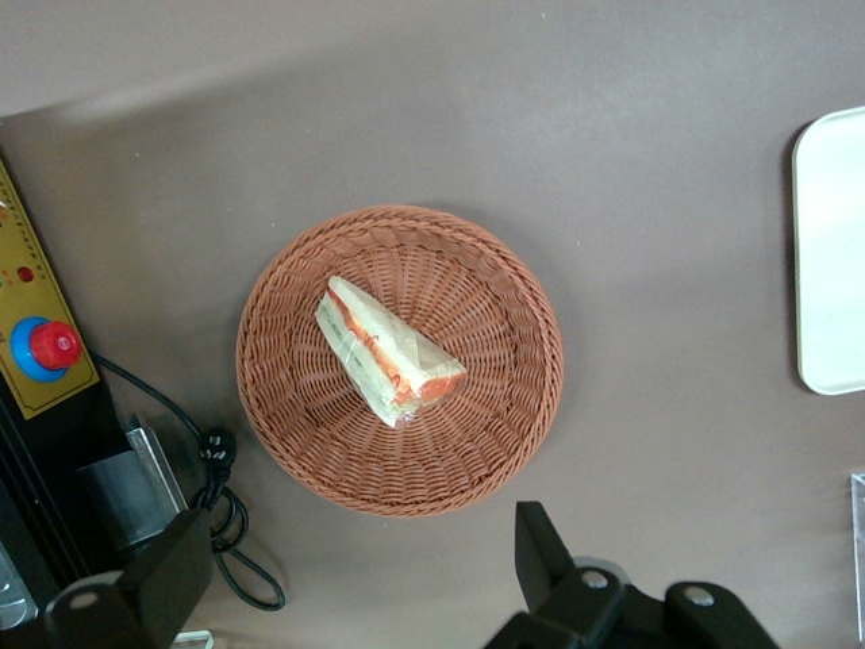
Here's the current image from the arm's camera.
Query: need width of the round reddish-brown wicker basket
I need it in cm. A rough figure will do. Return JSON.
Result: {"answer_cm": 28}
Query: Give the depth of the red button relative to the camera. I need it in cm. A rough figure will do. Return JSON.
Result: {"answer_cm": 43}
